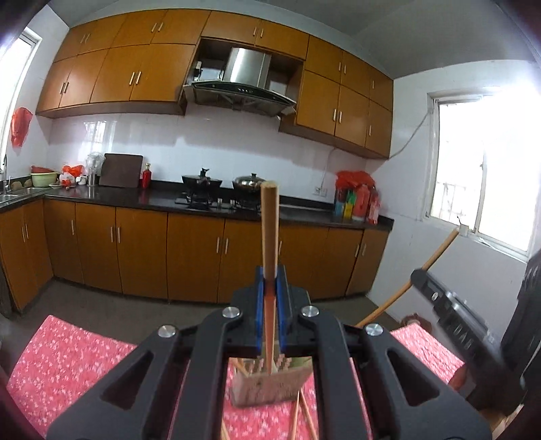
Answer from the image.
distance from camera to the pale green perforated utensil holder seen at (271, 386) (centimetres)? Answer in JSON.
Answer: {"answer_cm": 26.2}
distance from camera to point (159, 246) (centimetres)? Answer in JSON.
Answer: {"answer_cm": 123.4}
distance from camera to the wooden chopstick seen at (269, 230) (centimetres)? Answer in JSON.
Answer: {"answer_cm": 9.6}
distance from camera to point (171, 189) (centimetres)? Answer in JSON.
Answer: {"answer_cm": 166.5}
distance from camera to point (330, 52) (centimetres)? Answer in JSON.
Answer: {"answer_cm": 139.2}
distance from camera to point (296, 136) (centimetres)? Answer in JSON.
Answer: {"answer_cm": 188.4}
